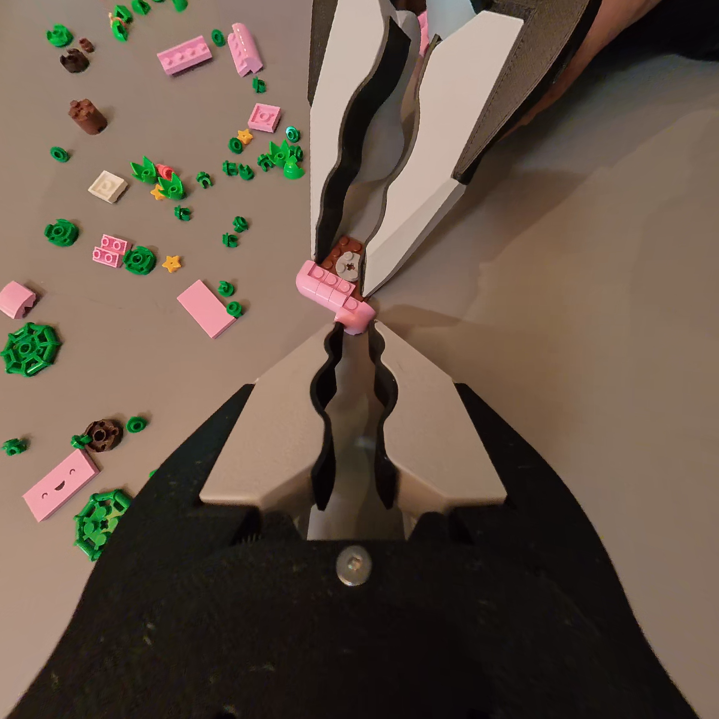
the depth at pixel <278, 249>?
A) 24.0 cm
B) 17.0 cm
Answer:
B
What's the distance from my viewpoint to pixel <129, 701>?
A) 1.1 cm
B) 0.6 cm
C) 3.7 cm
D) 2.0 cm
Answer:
C
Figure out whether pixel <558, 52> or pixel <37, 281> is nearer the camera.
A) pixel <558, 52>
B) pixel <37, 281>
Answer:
A
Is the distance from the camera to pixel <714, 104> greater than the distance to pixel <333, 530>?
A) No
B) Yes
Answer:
B
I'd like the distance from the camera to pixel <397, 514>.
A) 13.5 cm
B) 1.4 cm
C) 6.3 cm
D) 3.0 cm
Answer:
A
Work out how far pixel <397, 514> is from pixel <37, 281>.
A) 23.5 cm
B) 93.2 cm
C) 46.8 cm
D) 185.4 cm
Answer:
A
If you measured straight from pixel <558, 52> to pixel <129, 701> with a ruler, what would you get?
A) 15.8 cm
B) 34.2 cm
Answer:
A
